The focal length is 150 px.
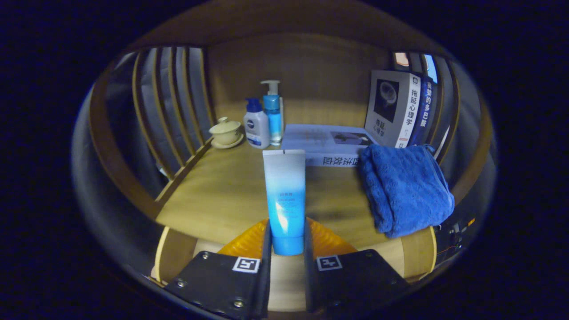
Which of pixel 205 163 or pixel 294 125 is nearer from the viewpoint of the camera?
pixel 205 163

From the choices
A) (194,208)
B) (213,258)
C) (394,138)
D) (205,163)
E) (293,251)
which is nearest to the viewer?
(213,258)

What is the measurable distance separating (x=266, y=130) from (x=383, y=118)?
0.934ft

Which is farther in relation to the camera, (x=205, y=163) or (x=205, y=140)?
(x=205, y=140)

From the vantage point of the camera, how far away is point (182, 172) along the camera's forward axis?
0.851 feet

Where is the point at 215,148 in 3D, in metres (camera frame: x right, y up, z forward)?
(-0.200, 0.056, 0.363)

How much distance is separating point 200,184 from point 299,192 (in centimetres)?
22.3

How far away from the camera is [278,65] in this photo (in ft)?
0.939

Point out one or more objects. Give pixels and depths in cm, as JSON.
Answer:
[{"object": "blue towel", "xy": [404, 191], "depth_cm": 14.6}, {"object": "blue tube", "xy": [285, 195], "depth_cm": 11.8}, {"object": "tabletop", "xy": [222, 191], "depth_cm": 23.6}]

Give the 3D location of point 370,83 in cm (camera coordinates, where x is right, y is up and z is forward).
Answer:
(23.1, 26.7, 29.7)

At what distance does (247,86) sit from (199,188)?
12.33 inches

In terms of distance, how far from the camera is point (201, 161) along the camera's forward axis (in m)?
0.314

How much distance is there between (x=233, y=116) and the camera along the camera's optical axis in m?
0.386

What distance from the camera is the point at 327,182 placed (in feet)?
0.828

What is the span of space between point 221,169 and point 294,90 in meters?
0.288

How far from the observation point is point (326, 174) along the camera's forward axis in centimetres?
27.2

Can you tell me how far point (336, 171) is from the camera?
276mm

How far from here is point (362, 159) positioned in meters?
0.241
